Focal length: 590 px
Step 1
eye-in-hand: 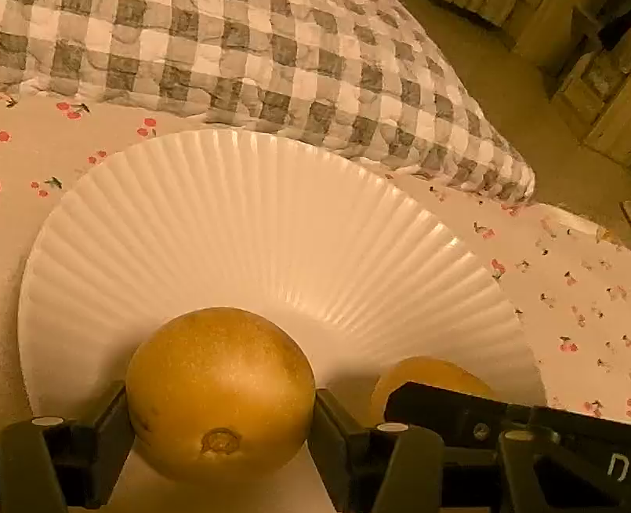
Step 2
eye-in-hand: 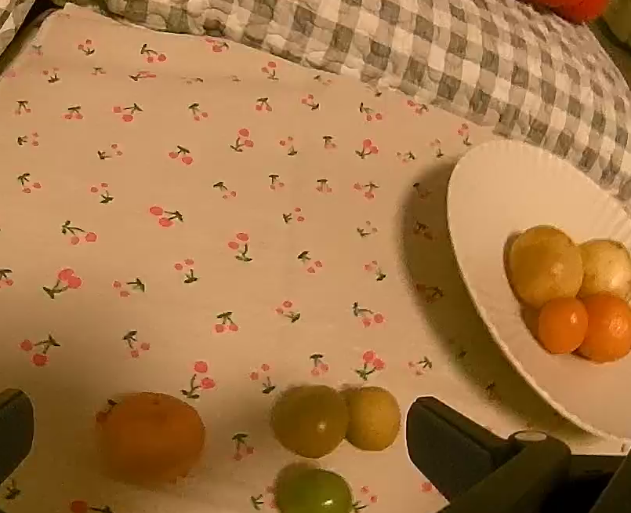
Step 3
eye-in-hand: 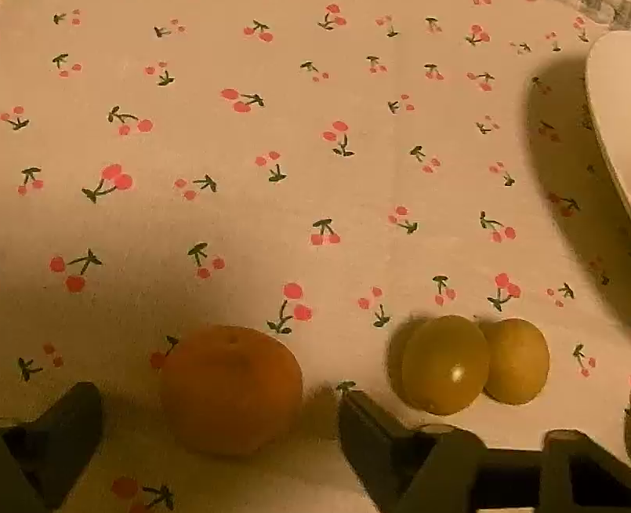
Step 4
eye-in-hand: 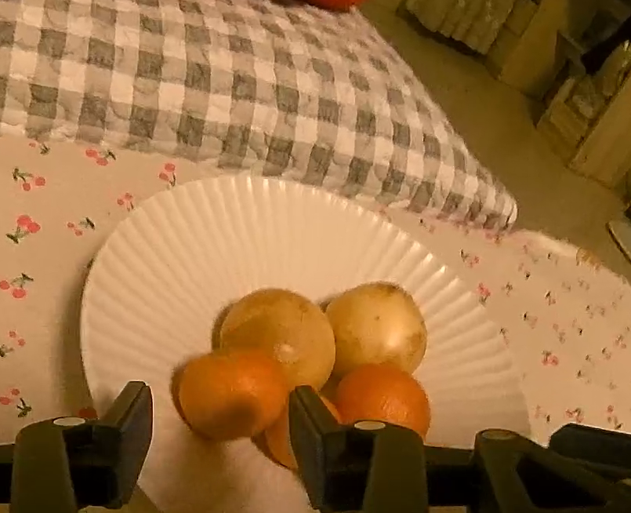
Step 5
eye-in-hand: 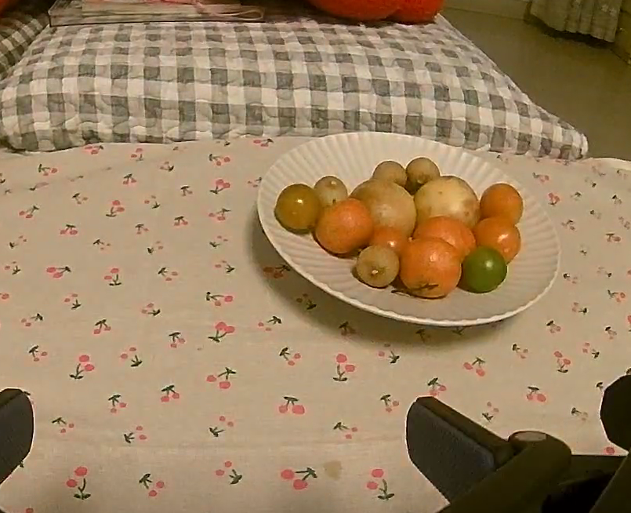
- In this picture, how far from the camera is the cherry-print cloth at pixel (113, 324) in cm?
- 35.0 cm
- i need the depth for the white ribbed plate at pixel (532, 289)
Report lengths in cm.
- 35.4 cm
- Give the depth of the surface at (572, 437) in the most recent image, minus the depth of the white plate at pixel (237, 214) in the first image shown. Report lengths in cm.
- 6.7 cm
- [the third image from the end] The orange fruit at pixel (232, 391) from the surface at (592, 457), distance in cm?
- 9.0 cm
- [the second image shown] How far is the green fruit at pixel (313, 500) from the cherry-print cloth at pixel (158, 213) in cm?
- 16.4 cm
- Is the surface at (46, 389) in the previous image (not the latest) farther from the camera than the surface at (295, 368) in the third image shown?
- Yes
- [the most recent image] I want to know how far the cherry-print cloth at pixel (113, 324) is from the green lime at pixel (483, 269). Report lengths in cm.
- 23.6 cm
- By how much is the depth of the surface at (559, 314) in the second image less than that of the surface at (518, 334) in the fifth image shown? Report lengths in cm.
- 7.1 cm
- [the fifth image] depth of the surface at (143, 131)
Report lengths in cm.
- 50.8 cm
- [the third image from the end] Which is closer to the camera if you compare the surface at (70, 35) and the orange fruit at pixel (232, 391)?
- The orange fruit at pixel (232, 391)
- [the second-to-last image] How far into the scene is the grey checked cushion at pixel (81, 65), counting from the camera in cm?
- 30.7 cm
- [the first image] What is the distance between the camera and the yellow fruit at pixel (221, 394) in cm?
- 12.9 cm
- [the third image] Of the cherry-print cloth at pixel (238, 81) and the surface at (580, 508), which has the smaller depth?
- The surface at (580, 508)
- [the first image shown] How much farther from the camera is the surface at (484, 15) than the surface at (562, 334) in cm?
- 179.2 cm
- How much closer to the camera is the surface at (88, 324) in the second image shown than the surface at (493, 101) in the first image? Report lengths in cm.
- 146.6 cm
